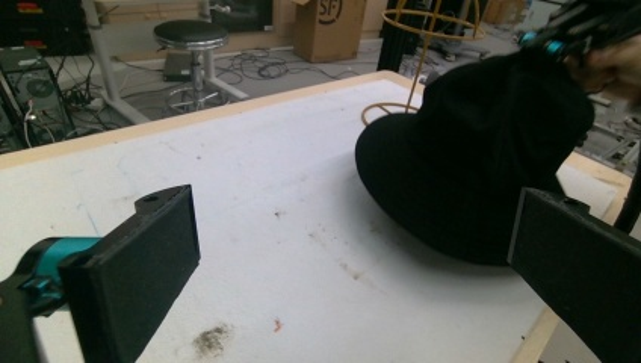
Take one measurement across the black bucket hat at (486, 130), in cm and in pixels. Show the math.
Actual span ≈ 22.0 cm
Opposite edges: (408, 230), (545, 57)
Apparent span = √((545 - 408)² + (230 - 57)²) = 221 px
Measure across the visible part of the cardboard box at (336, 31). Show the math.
Actual span ≈ 58.1 cm
Opposite edges: (295, 31), (360, 31)
Apparent span = 360 - 295 = 65 px
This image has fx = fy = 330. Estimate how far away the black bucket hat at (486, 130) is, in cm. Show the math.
Distance from the camera = focal length × actual span / apparent span = 330 × 22.0 / 221 = 32.9 cm
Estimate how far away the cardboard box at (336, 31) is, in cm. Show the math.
Distance from the camera = focal length × actual span / apparent span = 330 × 58.1 / 65 = 295.0 cm
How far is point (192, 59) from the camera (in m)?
1.60
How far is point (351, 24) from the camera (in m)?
2.86
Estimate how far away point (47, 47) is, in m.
2.27
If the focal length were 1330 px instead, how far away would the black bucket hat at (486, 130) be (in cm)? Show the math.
Distance from the camera = focal length × actual span / apparent span = 1330 × 22.0 / 221 = 132.4 cm
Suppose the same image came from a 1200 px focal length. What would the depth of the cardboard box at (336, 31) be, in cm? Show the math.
Distance from the camera = focal length × actual span / apparent span = 1200 × 58.1 / 65 = 1072.6 cm
